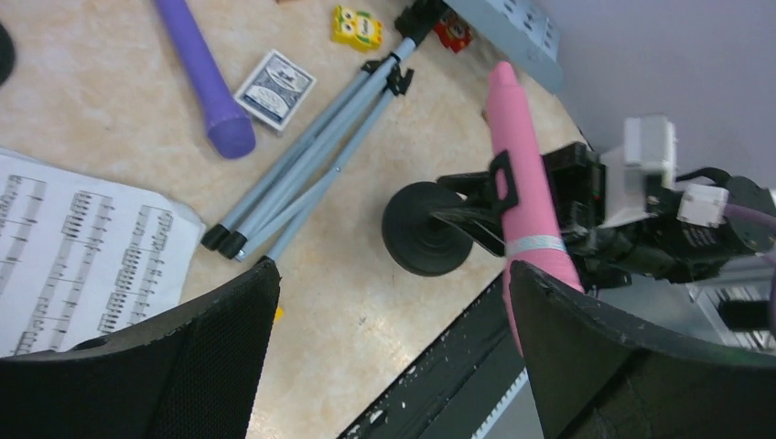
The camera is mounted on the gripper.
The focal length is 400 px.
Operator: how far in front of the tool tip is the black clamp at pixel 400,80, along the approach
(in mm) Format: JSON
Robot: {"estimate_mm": 392}
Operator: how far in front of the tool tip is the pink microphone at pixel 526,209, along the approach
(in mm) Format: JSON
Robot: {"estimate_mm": 90}
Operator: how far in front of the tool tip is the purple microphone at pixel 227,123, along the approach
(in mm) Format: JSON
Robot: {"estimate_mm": 254}
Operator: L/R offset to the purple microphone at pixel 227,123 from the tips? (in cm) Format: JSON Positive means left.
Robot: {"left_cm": 17.2}
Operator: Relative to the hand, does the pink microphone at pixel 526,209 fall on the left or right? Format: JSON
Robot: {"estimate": "right"}
